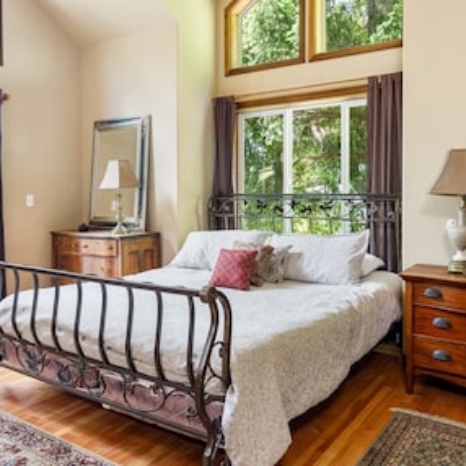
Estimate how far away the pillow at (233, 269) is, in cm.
331.4
